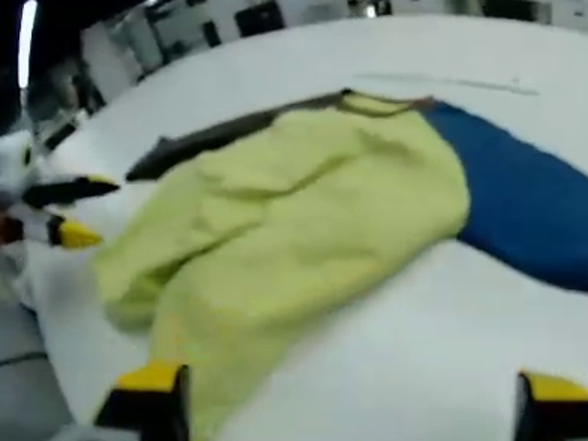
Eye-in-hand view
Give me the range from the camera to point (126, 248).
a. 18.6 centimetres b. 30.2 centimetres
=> b.
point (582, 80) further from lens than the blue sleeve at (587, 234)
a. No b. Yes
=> b.
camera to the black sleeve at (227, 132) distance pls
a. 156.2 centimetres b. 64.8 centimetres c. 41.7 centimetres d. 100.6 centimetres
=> c.
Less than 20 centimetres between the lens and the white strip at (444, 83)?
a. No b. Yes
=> a.
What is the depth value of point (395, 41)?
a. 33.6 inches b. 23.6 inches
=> b.
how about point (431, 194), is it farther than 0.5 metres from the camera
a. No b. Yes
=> a.
